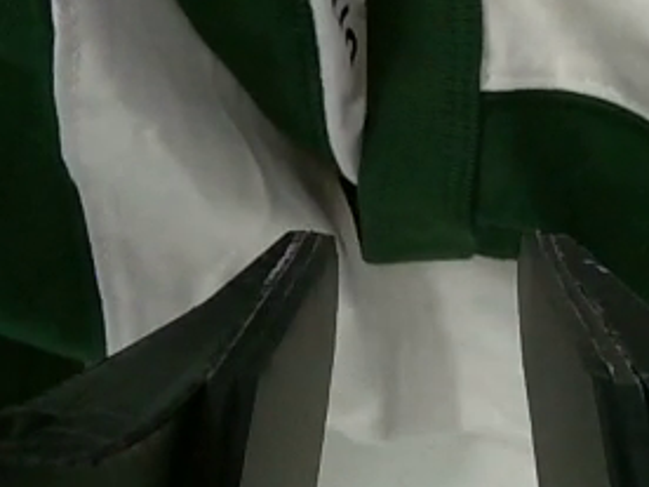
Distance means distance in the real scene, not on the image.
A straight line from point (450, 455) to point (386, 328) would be 7.8 cm long.
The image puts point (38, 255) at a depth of 20.4 cm.
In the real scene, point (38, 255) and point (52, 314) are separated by 1.3 cm, point to point.
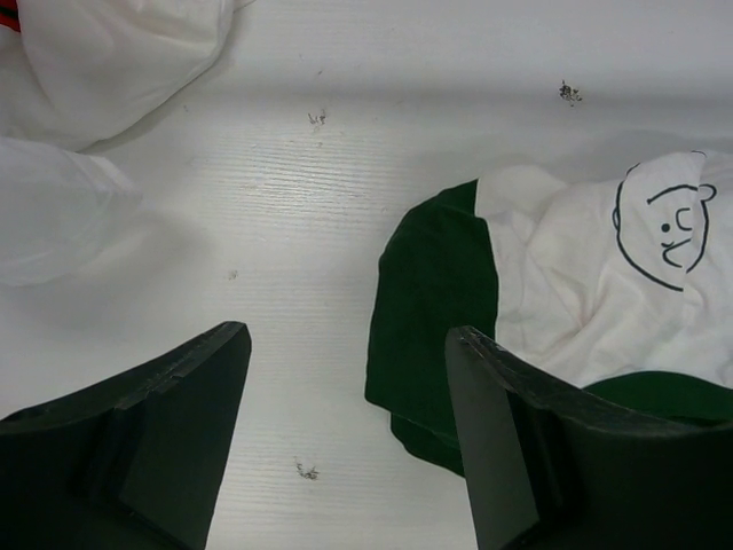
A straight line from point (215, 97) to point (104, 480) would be 33.6 cm long.
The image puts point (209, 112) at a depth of 34.7 cm.
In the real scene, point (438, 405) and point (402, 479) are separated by 9.7 cm, point to point.
